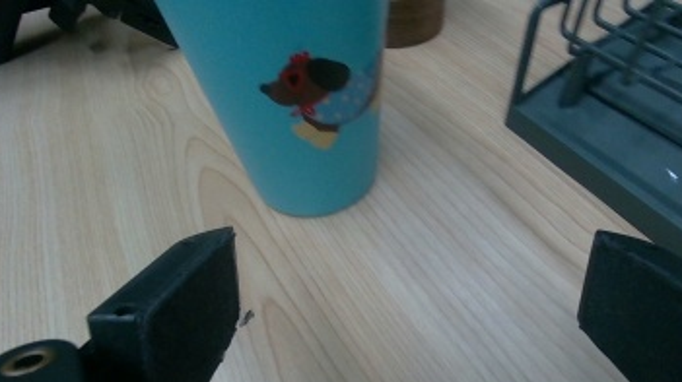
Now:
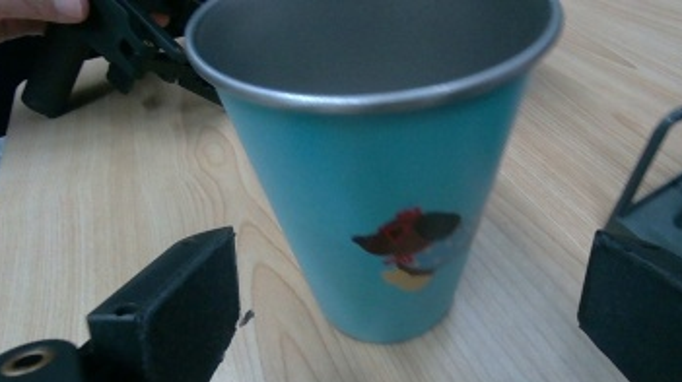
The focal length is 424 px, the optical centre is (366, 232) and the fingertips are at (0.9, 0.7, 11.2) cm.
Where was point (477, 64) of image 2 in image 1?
out of view
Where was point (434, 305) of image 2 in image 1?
[352, 173]
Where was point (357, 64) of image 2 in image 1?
out of view
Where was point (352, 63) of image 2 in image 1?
out of view
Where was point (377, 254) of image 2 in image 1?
[284, 105]
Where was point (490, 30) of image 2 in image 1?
out of view
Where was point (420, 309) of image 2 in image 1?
[340, 175]
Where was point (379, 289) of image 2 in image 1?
[295, 148]
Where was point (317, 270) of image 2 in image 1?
[242, 136]
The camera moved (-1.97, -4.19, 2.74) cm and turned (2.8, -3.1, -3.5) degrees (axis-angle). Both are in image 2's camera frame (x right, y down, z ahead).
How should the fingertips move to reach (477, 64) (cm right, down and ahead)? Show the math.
Same point in image 1: out of view, so can't triangulate
Depth by eye ≈ 12.8 cm
Right of the camera = (x - centre x) * depth / focal length = (477 - 366) * 12.8 / 424 = 3.4 cm
Down from the camera = (y - centre y) * depth / focal length = (64 - 232) * 12.8 / 424 = -5.1 cm
From the fingertips = (right, down, depth) - fingertips = (3.4, -5.1, 12.8) - (0.9, 0.7, 11.2) = (2.5, -5.8, 1.6) cm
Would the fingertips close on that exact spot? no
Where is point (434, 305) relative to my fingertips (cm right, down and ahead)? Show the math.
Same point in image 1: (352, 173)
Lens distortion: small
Without the rotation = (352, 173) rotated by (-2.8, 3.1, 3.5) degrees = (378, 194)
Shift in y = 194 - 305 = -111 px
Pixels from centre = 194 - 232 = -38 px
Depth = (focal length * move down - pixels from centre * move ahead) / shift = (424 * (-4.19) - (-38) * 2.74) / (-111) = (-1776.56 - (-104.12)) / (-111) = -1672.44 / (-111) = 15.1 cm
Right of the camera = (x - centre x) * depth / focal length = (434 - 366) * 15.1 / 424 = 2.4 cm
Down from the camera = (y - centre y) * depth / focal length = (305 - 232) * 15.1 / 424 = 2.6 cm
From the fingertips = (right, down, depth) - fingertips = (2.4, 2.6, 15.1) - (0.9, 0.7, 11.2) = (1.5, 1.9, 3.9) cm
Would the fingertips close on that exact spot? no
